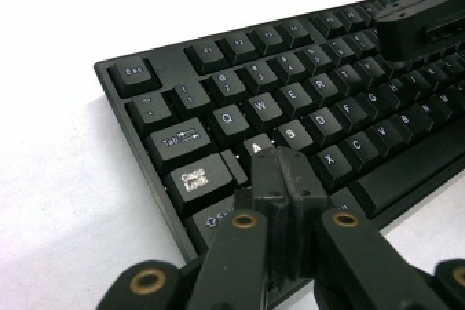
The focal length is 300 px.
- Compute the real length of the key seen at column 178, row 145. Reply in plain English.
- Lengthwise, the key seen at column 178, row 145 comes in at around 1.0 inches.
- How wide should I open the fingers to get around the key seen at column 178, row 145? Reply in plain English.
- A gripper closing on the key seen at column 178, row 145 needs an opening of about 0.6 inches.
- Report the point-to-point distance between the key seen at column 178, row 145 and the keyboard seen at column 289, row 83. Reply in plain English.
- As the crow flies, the key seen at column 178, row 145 to the keyboard seen at column 289, row 83 is 2.7 inches.
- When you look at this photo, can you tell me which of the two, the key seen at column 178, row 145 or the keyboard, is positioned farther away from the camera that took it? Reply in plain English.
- For the key seen at column 178, row 145 versus the keyboard, the deeper object is the keyboard.
